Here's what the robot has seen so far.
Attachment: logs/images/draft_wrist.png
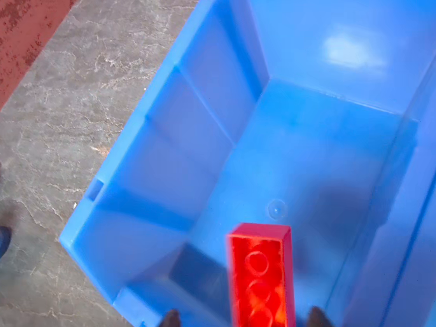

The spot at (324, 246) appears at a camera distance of 192 millimetres.
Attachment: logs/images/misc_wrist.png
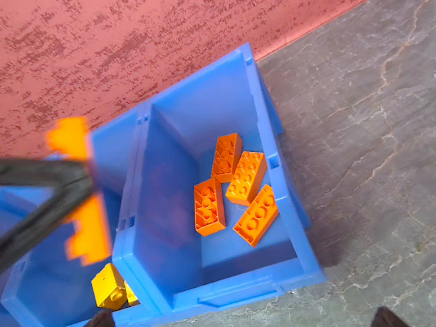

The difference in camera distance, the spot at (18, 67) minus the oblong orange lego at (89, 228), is 371 millimetres.
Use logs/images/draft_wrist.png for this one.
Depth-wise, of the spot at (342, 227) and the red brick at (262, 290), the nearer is the red brick at (262, 290).
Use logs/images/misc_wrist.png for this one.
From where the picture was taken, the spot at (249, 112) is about 365 millimetres away.
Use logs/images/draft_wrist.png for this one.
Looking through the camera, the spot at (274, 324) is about 143 millimetres away.
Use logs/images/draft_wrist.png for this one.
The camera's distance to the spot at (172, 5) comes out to 368 millimetres.
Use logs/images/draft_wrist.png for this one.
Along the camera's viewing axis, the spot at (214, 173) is 241 millimetres out.
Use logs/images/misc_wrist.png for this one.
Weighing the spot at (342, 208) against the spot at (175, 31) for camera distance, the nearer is the spot at (342, 208).
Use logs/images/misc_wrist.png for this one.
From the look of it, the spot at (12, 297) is 286 millimetres from the camera.
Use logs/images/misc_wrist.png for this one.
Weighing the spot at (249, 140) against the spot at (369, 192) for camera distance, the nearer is the spot at (369, 192).
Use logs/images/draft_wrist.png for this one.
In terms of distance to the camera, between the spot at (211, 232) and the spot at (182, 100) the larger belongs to the spot at (211, 232).
